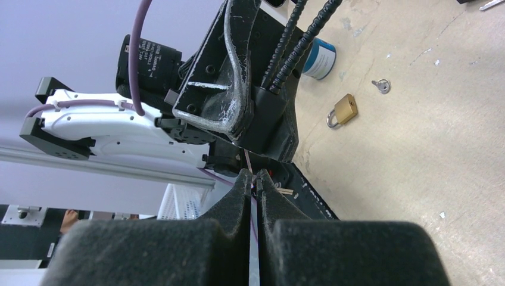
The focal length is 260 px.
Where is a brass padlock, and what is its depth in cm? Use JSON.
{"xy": [344, 111], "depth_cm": 38.4}
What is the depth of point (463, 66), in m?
0.259
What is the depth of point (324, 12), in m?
0.112
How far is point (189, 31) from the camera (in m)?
0.657
